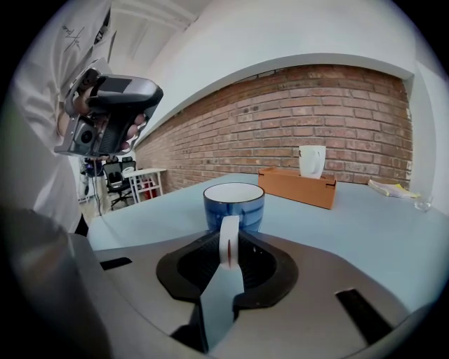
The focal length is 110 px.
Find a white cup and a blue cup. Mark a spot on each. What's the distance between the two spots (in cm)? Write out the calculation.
White cup: pixel (311, 162), depth ≈ 23.3 cm
Blue cup: pixel (233, 204), depth ≈ 11.0 cm
Difference in the image plane ≈ 22.5 cm
Depth difference = 23.3 − 11.0 = 12.3 cm
Straight-line distance = √(difference in the image plane² + depth difference²) = √(22.5² + 12.3²) = 25.6 cm
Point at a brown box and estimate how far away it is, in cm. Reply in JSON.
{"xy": [297, 186], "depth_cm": 26.6}
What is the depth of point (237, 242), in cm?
9.3
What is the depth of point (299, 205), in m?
0.250
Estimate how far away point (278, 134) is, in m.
0.555
